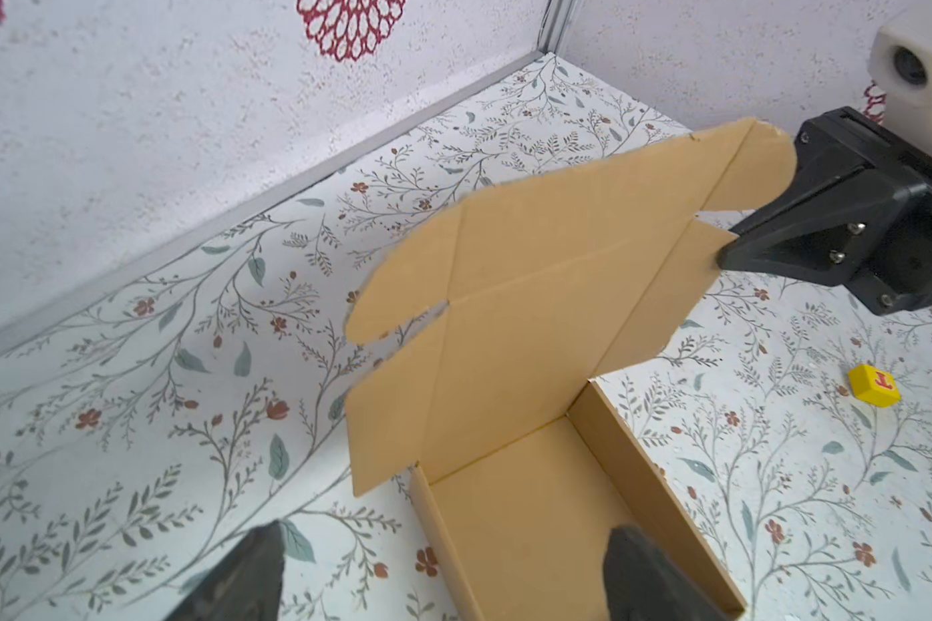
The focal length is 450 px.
The tan-brown cardboard paper box near 567,266 — depth, in inches? Round it. 8
I need to point straight at the tan-brown cardboard paper box near 567,266. How much left/right, how much up/down, in inches? Round it. right 2, up 0
